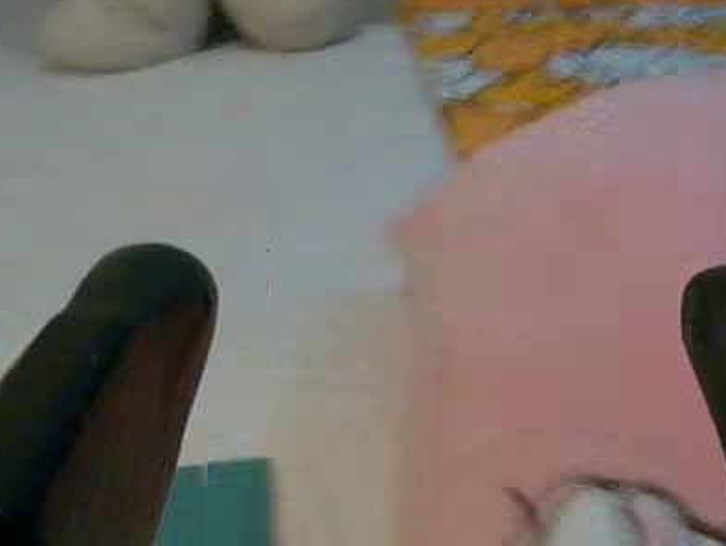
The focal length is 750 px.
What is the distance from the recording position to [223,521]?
34.9cm

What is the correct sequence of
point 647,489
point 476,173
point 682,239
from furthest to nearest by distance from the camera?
1. point 476,173
2. point 682,239
3. point 647,489

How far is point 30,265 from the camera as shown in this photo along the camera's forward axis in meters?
0.59

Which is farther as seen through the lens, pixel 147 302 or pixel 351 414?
pixel 351 414

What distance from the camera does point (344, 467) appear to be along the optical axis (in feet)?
1.23

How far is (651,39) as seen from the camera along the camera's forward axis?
3.101 ft

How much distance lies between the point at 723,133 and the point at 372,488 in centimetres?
22.1

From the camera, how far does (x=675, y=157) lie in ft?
0.89

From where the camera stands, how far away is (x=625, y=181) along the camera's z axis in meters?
0.27

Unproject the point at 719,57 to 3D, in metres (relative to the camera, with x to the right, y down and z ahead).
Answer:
(0.428, -0.258, 0.859)

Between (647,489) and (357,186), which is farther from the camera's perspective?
(357,186)

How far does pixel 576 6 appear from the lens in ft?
3.70

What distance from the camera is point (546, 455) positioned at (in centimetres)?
20.6

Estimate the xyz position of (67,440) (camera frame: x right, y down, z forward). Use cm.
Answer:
(-2.5, 1.4, 6.4)

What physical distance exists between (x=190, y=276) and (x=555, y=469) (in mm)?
138

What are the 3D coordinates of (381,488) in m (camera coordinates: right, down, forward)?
(0.009, 0.101, 0.360)

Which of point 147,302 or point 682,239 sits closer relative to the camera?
point 147,302

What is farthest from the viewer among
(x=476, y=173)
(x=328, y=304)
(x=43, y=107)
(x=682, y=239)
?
(x=43, y=107)

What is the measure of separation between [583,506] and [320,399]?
0.24m

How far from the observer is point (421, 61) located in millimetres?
958

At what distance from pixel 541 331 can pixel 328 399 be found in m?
0.20

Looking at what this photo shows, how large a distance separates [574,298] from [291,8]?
2.983 ft

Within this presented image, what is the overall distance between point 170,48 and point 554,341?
0.99 meters
